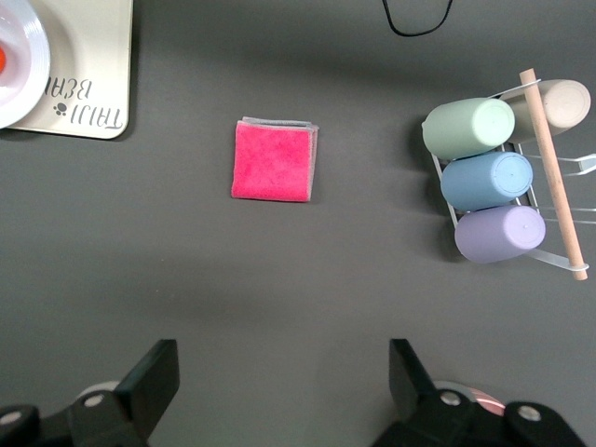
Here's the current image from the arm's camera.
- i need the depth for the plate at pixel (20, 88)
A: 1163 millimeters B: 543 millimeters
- B
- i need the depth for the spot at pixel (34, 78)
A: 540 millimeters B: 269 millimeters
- A
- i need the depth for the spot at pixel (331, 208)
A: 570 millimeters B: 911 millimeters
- A
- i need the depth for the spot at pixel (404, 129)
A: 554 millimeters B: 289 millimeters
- A
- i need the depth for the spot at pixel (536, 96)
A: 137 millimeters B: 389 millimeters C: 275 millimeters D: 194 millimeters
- B
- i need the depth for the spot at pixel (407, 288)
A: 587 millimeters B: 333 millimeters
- A
